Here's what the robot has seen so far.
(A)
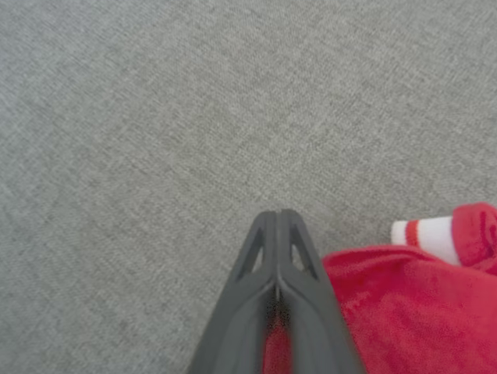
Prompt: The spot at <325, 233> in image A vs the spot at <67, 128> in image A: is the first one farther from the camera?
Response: nope

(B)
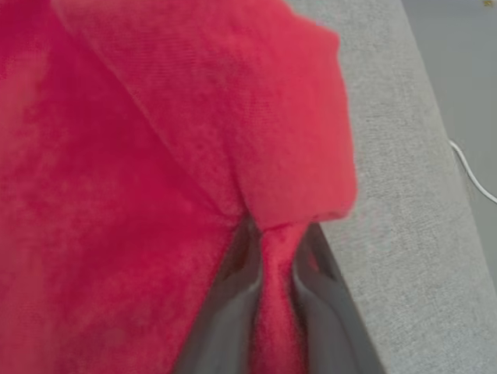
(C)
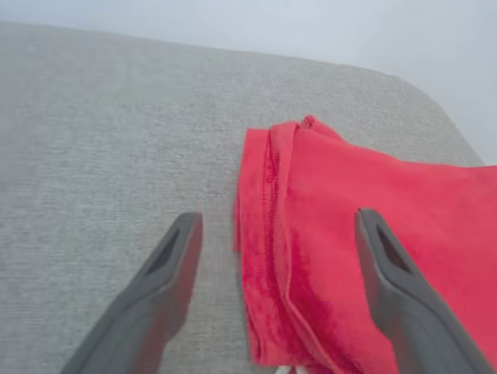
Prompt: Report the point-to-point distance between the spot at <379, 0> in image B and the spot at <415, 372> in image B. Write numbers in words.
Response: eight inches

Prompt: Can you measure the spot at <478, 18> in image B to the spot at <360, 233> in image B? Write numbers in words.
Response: thirty-four inches

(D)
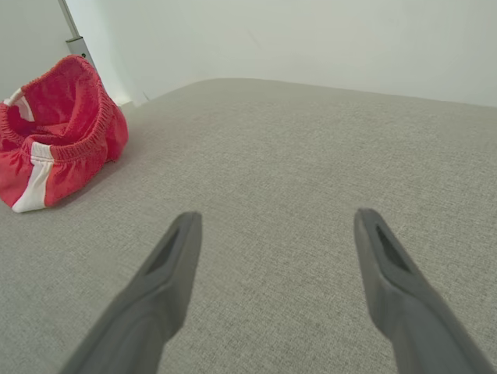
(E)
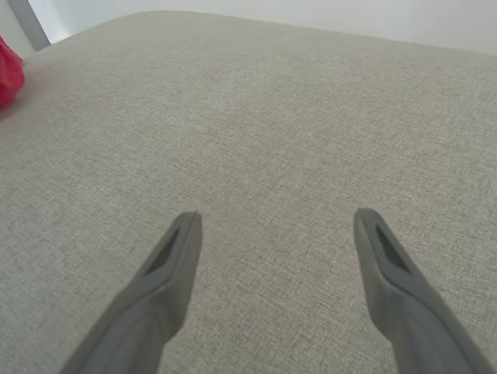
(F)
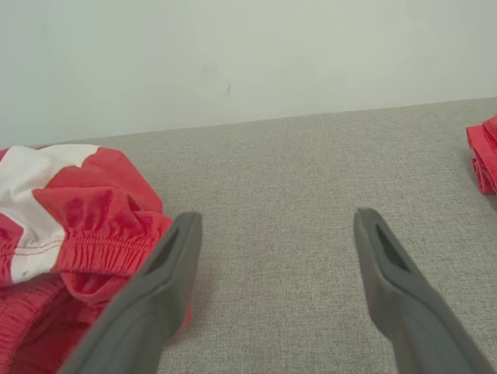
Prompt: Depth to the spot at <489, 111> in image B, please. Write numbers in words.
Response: twenty-nine inches

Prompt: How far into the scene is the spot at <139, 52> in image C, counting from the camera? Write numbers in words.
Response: twelve inches

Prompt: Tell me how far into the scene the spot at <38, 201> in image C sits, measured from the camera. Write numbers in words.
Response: eight inches

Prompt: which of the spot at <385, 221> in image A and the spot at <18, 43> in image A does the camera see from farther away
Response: the spot at <18, 43> in image A

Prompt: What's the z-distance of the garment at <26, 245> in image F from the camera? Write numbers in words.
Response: eight inches

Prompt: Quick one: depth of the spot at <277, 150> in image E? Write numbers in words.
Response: nine inches

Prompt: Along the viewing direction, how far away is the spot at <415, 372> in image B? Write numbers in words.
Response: seven inches

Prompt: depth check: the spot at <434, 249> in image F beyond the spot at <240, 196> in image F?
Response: nope

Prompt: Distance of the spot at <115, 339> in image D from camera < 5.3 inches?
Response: yep

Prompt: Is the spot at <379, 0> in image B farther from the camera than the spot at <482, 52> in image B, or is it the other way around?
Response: the spot at <482, 52> in image B

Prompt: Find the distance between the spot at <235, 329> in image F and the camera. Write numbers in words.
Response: nine inches

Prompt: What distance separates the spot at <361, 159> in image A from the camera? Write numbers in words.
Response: five inches

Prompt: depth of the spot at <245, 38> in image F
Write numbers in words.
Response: twenty-four inches

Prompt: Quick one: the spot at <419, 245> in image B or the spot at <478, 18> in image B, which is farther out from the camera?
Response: the spot at <478, 18> in image B

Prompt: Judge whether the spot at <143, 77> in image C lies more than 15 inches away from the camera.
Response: nope

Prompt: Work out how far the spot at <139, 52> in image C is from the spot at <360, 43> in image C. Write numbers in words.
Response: thirteen inches

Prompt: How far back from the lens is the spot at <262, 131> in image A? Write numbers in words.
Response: five inches

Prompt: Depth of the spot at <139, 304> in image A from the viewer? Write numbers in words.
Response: five inches

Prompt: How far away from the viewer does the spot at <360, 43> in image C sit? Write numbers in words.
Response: twenty inches

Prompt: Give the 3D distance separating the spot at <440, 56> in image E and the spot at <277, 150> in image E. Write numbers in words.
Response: seven inches

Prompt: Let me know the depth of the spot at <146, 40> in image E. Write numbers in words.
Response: seventeen inches

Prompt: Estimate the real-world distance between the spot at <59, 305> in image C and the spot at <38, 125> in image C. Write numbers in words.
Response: five inches

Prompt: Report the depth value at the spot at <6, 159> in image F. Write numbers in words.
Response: nine inches

